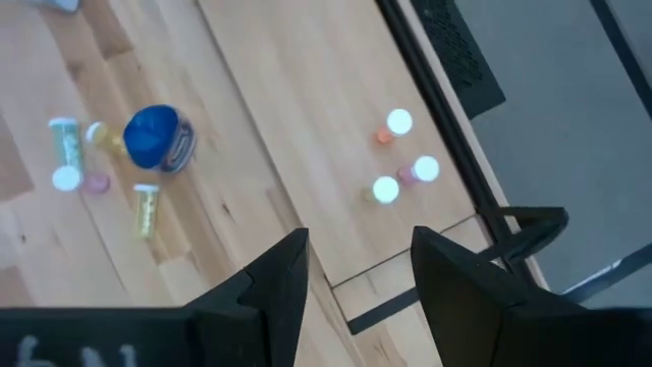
Operator: Along the approach direction, how far must the gripper still advance to reach the small bottle at pixel (146, 190) in inches?
Robot: 10.3 inches
Operator: Along the approach direction, how far must the gripper still advance to reach the round white cap at pixel (66, 176) in inches?
Robot: 8.8 inches
Operator: gripper has to go left to reach the small bottle at pixel (146, 190)?
Robot: Yes
